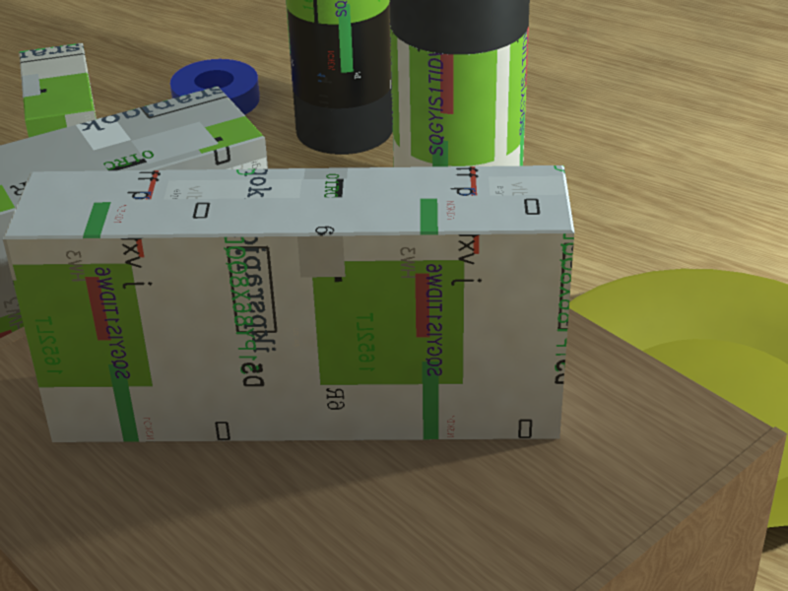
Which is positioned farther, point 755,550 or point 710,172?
point 710,172

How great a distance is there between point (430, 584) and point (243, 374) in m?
0.10

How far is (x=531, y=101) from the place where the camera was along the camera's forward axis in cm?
108.7

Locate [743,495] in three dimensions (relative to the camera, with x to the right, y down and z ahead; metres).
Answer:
(0.126, 0.072, 0.488)

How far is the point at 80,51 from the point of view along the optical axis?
817mm

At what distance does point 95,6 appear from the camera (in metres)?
1.24

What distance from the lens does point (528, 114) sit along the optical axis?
3.514 feet

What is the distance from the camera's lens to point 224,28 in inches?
47.34

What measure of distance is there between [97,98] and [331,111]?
0.723 ft

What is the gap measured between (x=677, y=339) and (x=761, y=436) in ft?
1.16

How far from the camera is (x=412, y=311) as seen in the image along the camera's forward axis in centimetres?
45.6

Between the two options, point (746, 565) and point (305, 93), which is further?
point (305, 93)

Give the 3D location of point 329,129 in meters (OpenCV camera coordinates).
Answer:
(-0.048, -0.125, 1.018)

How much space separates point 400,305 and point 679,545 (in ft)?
0.42

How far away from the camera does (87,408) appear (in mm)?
485

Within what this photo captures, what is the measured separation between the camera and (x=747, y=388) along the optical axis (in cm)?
80.5

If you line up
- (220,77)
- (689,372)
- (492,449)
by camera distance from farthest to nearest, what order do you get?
(220,77) > (689,372) > (492,449)
